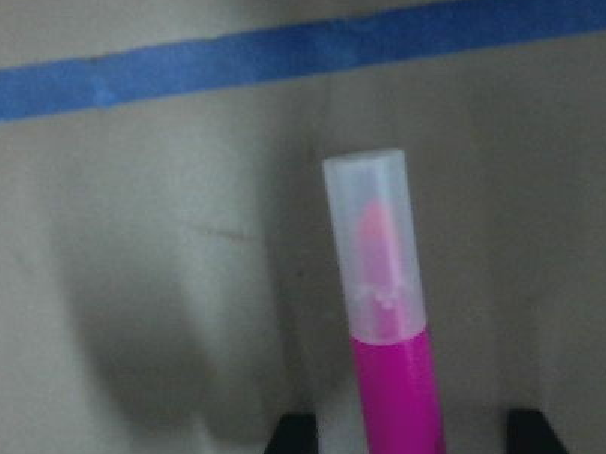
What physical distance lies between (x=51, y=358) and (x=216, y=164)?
5.5 centimetres

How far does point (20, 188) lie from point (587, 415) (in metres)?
0.129

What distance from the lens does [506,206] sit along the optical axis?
141 mm

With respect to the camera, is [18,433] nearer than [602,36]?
No

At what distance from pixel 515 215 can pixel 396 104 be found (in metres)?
0.034

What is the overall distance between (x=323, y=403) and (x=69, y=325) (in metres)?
0.056

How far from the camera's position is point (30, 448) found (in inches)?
6.16

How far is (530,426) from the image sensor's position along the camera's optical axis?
144 millimetres

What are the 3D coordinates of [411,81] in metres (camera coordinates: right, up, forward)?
(0.022, 0.029, 0.137)

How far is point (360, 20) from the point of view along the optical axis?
0.135 meters

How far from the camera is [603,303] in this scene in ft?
0.472

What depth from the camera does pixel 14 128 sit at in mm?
143

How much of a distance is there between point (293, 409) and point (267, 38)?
7.8 cm

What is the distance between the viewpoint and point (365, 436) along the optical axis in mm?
152

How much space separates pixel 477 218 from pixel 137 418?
0.276ft

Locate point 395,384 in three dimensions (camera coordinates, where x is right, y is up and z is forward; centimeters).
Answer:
(1.8, -3.1, 13.8)

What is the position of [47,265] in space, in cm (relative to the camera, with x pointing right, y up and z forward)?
(-5.2, -0.8, 14.8)

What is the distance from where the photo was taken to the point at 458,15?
0.438ft

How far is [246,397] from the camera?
0.152 meters
